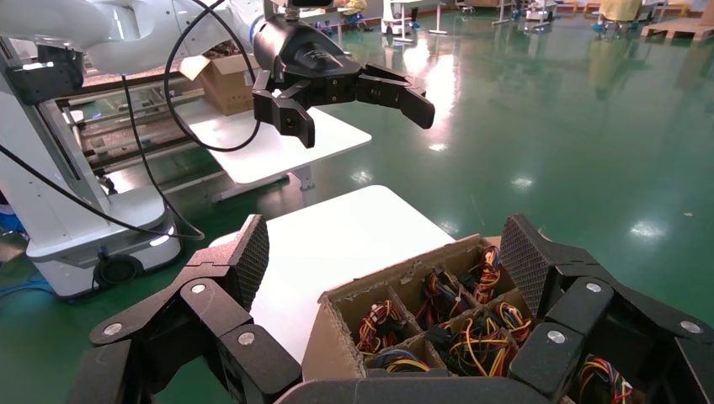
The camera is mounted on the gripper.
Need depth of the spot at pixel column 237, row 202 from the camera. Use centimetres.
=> 240.1 cm
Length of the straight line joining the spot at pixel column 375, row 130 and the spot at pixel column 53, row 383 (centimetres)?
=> 270.0 cm
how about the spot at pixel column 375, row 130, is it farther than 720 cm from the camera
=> no
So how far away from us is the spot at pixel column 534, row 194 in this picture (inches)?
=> 91.3 in
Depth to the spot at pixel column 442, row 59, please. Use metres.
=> 5.164 m
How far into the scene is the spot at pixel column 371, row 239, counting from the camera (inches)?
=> 39.4 in
